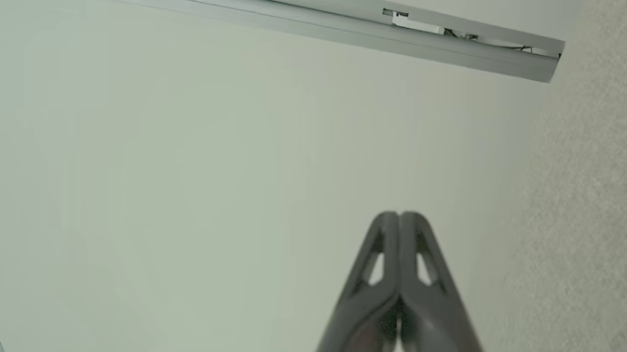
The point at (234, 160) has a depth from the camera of 0.804 m.
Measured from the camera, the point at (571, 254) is 0.250 m away.
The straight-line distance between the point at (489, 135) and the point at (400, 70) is 0.180 m.
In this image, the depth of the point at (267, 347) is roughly 1.063 m.
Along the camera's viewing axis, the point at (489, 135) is 0.707 m out.
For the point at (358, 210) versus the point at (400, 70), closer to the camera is the point at (400, 70).
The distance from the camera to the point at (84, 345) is 1.107 m.
